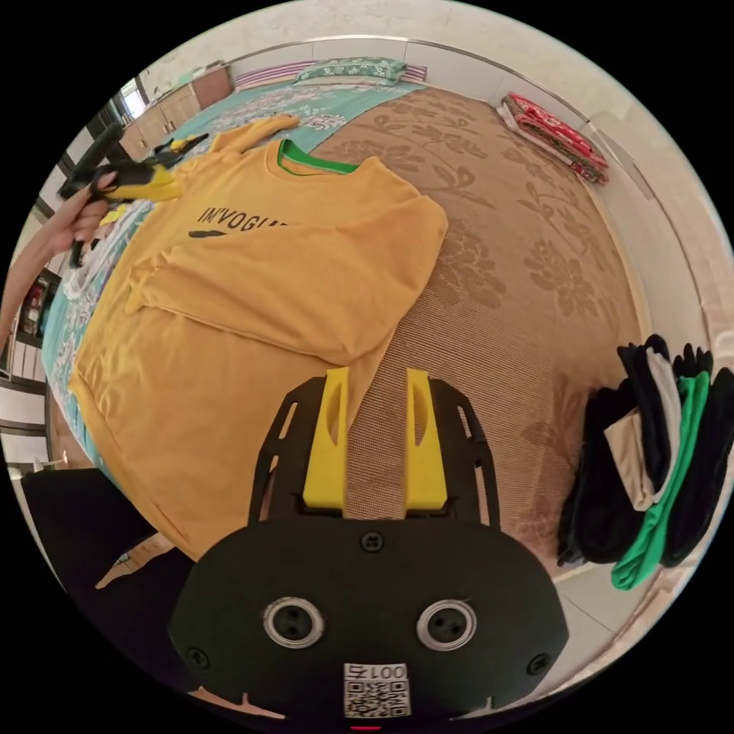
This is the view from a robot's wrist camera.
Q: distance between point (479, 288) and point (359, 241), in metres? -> 0.165
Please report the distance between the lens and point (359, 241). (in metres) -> 0.235
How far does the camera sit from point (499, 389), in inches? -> 9.1
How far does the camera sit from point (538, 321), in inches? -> 9.7
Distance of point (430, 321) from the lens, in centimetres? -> 23.7
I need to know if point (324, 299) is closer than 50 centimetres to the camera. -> yes
